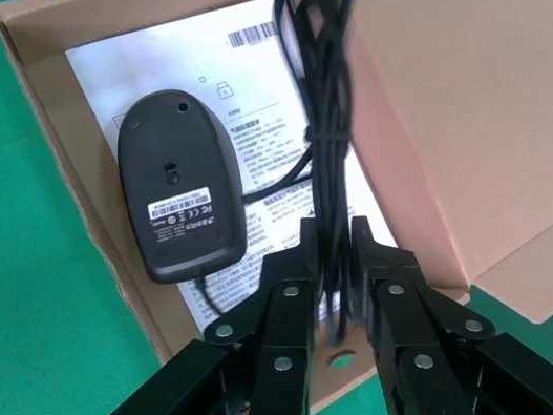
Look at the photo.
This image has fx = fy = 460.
depth diff the point at column 361, row 153 - the point at column 46, row 229: 6.7 centimeters
spatial distance the point at column 46, row 229 to the point at column 161, row 294: 6.8 centimeters
more distant of the point at column 38, row 104 / the point at column 241, row 263: the point at column 241, row 263
viewer distance to the point at column 389, row 163: 29.6 centimeters
the point at column 161, row 294 z distance from camera: 26.2 centimeters
the point at column 475, row 7 z-depth: 29.5 centimeters
true distance the point at column 475, row 7 to the point at column 361, row 153: 12.0 centimeters
point-to-point distance the point at column 389, row 163–the point at column 38, row 104: 20.2 centimeters
